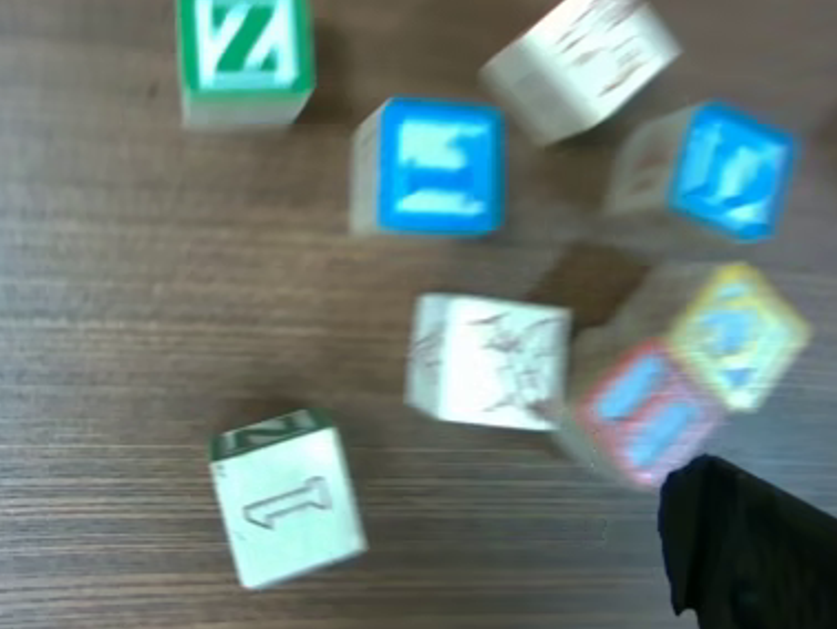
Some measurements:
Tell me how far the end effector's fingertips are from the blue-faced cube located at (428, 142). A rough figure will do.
4 inches
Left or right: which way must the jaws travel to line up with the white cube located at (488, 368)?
Right
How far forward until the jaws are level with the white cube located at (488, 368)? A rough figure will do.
3 inches
